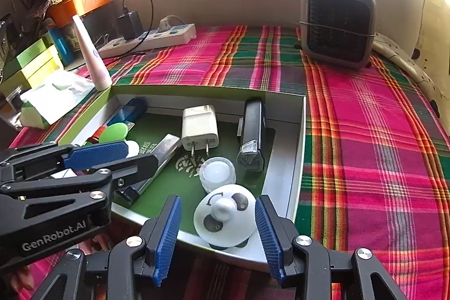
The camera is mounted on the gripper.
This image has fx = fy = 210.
Left/right direction to push the plaid cloth at (384, 186) to the white charger at (199, 127): left.
Sliding the white charger at (199, 127) over to the green-rimmed box at (279, 181) would move it in the image in this vertical direction: down.
The green-rimmed box at (279, 181) reaches the plaid cloth at (384, 186) after moving, by the camera's directions, 9.8 centimeters to the right, 0.7 centimeters down and 2.3 centimeters back.
